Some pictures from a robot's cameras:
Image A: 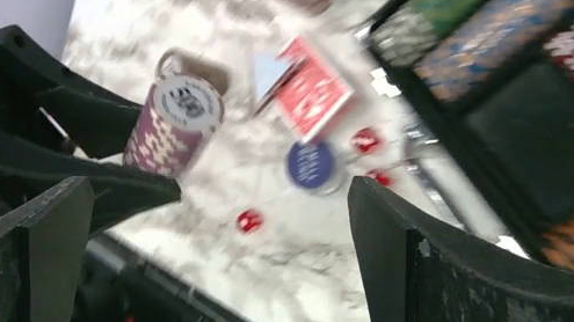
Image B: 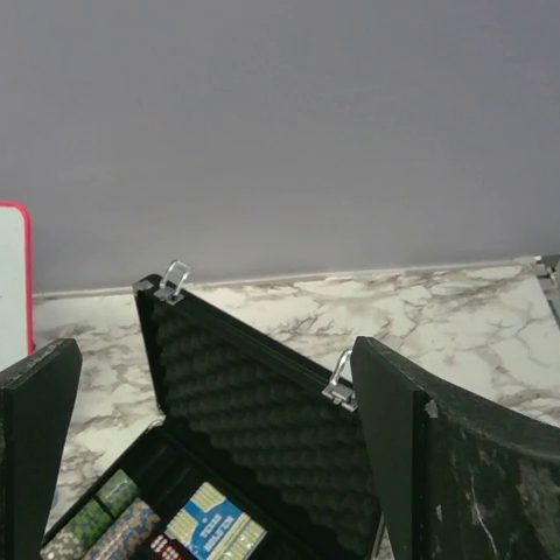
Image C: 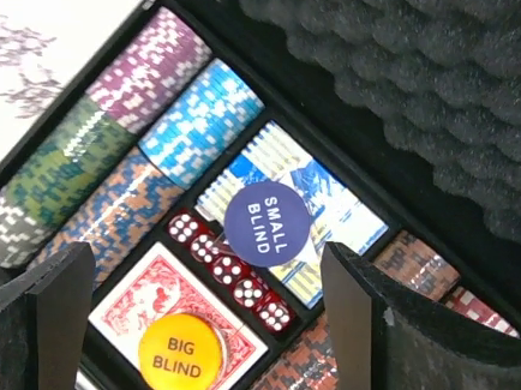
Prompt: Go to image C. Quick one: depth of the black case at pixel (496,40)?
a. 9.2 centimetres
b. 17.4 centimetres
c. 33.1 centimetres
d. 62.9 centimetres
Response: b

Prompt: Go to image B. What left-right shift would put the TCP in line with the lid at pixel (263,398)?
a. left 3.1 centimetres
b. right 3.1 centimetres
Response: b

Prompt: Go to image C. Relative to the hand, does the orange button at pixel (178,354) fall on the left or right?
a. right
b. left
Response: b

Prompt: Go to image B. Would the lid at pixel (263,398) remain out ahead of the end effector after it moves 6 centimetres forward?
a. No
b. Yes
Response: b

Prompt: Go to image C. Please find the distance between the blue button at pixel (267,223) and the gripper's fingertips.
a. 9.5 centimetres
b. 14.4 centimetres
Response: b

